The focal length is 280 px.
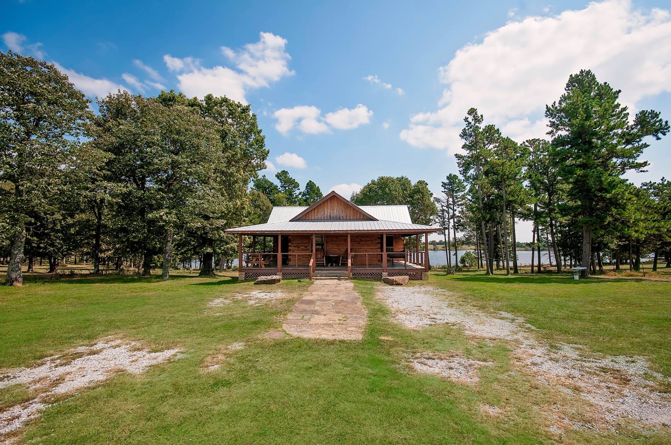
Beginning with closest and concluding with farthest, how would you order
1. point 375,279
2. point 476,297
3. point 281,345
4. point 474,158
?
point 281,345 → point 476,297 → point 375,279 → point 474,158

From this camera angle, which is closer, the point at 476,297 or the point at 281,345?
the point at 281,345

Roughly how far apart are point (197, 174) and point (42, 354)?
15206 mm

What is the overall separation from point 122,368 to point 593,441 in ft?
22.4

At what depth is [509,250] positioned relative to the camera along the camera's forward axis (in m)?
50.7

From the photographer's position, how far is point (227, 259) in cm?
3747

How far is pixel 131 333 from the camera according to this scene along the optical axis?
22.7 ft

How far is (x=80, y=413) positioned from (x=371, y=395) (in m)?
3.80

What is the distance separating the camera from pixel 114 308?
9.57 metres

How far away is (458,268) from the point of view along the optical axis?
36094 mm

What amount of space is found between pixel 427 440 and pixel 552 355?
4085mm

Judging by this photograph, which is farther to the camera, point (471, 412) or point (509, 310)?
point (509, 310)

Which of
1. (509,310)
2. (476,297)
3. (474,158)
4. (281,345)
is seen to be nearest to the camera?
(281,345)

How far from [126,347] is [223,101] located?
81.3ft

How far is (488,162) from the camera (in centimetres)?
2561

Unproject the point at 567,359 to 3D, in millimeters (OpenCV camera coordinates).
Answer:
(4427, 2609, 5352)

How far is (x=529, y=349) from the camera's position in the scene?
5.83 metres

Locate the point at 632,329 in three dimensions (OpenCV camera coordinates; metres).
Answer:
(7.55, 2.71, 7.12)

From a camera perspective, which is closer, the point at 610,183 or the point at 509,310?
the point at 509,310

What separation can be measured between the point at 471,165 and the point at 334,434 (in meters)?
29.9

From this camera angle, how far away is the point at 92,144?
57.2 feet

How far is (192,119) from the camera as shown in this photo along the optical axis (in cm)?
1916

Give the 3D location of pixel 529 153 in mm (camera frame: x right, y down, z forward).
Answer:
(19318, -6896, 27922)
